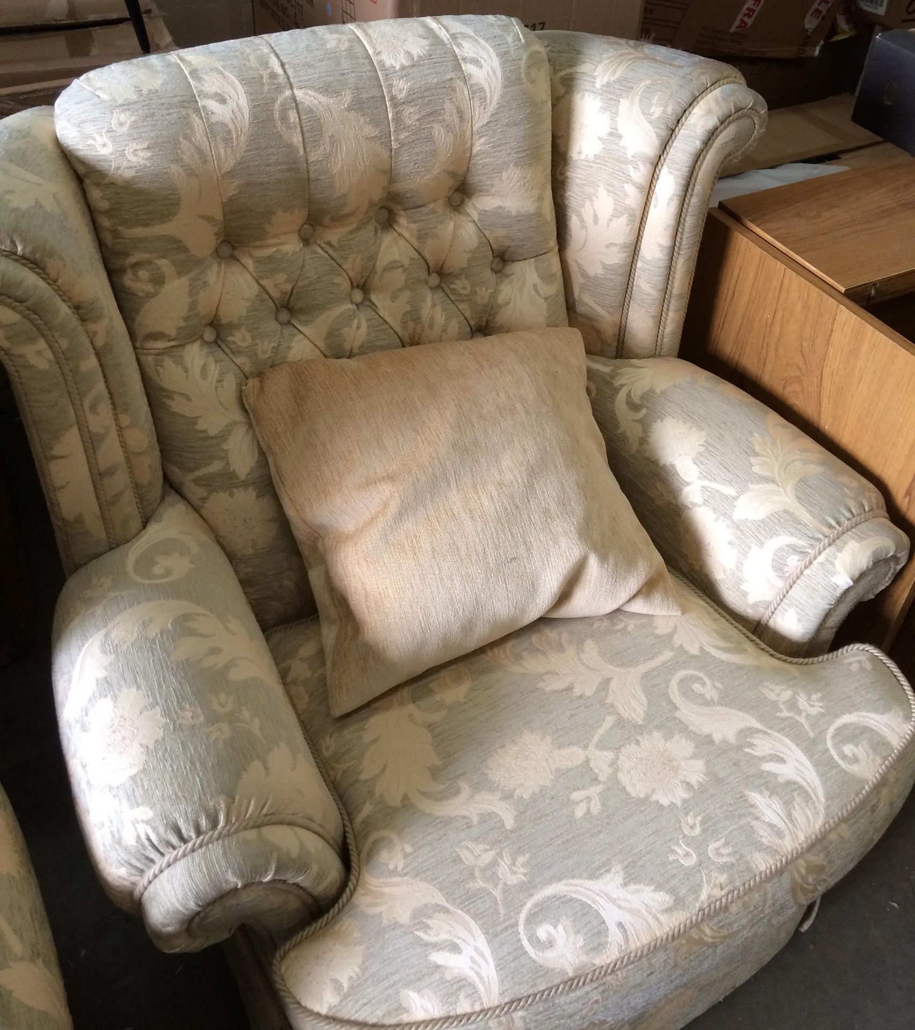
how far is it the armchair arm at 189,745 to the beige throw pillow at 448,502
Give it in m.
0.37
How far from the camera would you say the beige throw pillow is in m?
1.45
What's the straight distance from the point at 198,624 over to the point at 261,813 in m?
0.21
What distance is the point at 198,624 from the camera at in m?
1.36
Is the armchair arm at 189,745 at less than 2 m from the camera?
Yep
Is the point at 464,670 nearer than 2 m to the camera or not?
Yep
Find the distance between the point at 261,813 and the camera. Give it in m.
1.26
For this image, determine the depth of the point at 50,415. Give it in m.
1.35
